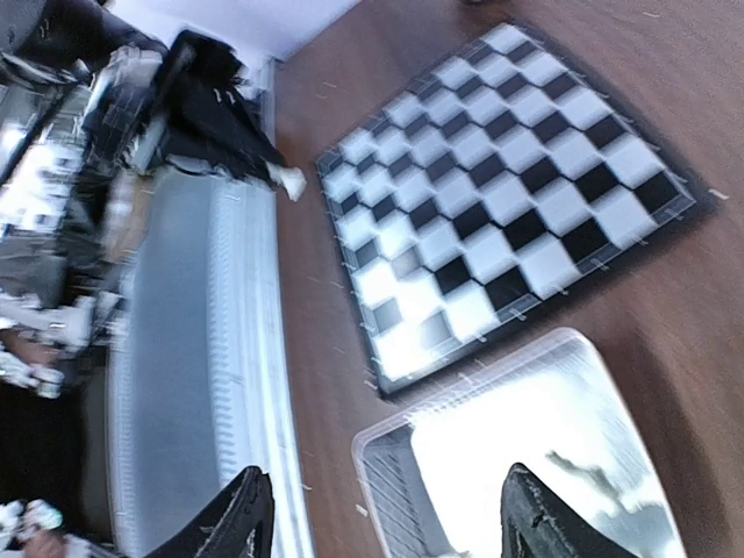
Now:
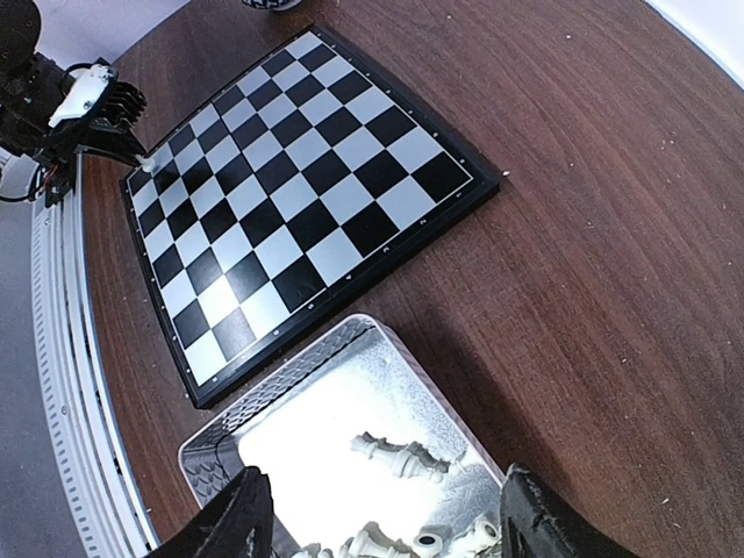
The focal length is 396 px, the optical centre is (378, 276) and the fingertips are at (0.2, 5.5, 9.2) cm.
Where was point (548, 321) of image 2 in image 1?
out of view
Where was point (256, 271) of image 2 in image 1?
[457, 268]
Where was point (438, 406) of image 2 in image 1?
[628, 435]
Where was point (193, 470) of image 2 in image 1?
[368, 461]
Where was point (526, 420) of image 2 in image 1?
[707, 462]
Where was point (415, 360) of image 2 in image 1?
[614, 384]
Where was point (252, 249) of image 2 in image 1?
[460, 248]
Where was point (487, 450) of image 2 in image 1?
[664, 488]
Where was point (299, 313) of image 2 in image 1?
[505, 319]
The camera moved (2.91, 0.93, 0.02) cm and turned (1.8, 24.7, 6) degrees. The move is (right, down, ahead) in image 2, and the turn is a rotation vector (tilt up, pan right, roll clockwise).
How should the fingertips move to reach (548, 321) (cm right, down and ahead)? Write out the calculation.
Same point in image 1: out of view, so can't triangulate
Estimated depth ≈ 24.3 cm
Right of the camera ≈ 11.2 cm
Down from the camera ≈ 3.0 cm
From the fingertips = (right, down, depth) − fingertips = (11.2, 3.0, 24.3) − (0.2, 5.5, 9.2) = (11.0, -2.5, 15.1) cm
Between the fingers? no
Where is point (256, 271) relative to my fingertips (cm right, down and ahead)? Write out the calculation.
Same point in image 1: (457, 268)
Lens distortion: too large to triangulate
Estimated depth ≈ 28.8 cm
Right of the camera ≈ -9.2 cm
Down from the camera ≈ -0.4 cm
From the fingertips = (right, down, depth) − fingertips = (-9.2, -0.4, 28.8) − (0.2, 5.5, 9.2) = (-9.4, -5.9, 19.6) cm
Between the fingers? no
